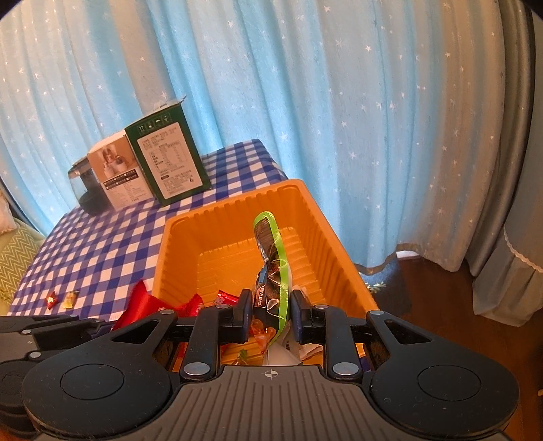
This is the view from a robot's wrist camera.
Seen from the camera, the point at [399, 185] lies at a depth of 34.2 inches.
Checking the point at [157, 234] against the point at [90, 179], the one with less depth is the point at [157, 234].
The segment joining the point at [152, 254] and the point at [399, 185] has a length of 33.9 inches.
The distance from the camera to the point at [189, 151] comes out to 19.2 inches.
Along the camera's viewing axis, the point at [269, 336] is 4.9 inches out.
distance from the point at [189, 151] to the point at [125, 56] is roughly 17.7 inches
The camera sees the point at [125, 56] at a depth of 20.5 inches.
